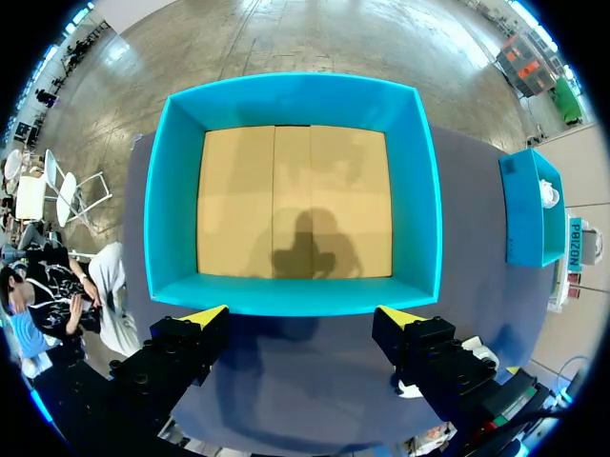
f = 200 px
Q: Taking depth into account, what's the distance between point (319, 204) and point (311, 387)? Round it. Answer in a sentence.
A: From point (319, 204) to point (311, 387) it is 38 cm.
Q: Taking depth into account, what's the distance between point (132, 271) and point (350, 192)? Round it. Answer in a sentence.
A: From point (132, 271) to point (350, 192) it is 51 cm.
Q: Taking depth into account, what's the distance between point (439, 241) and point (227, 362)? Round it. Answer in a sentence.
A: From point (439, 241) to point (227, 362) it is 44 cm.
